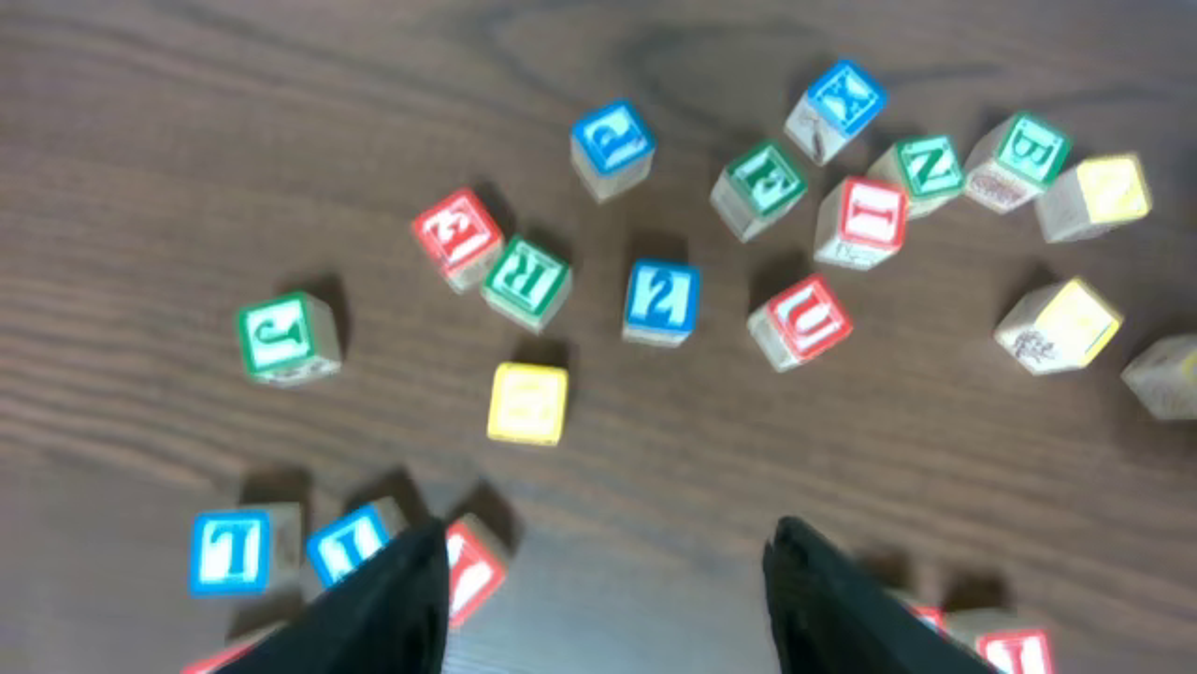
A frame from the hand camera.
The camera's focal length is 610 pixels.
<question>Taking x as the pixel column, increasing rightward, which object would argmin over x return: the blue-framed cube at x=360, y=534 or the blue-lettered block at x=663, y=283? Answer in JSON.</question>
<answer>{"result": "the blue-framed cube"}</answer>
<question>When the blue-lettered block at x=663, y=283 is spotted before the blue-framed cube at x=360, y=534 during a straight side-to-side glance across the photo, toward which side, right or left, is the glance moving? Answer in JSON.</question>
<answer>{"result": "left"}</answer>
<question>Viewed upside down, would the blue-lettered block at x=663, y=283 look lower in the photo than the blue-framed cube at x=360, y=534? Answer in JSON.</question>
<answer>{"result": "yes"}</answer>
